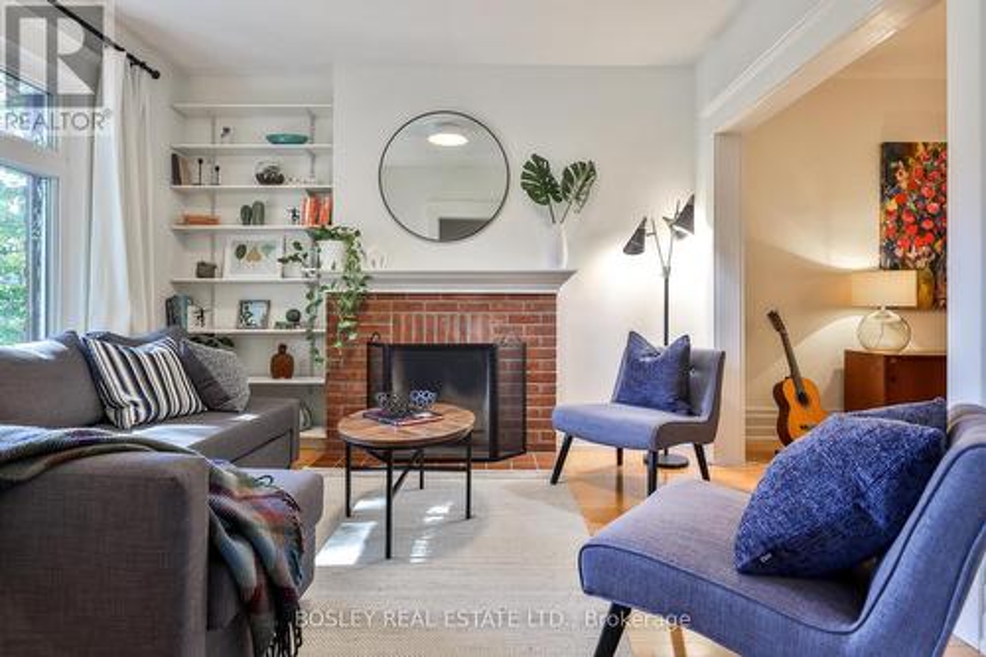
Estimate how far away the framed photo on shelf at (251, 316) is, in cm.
402.0
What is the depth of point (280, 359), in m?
3.887
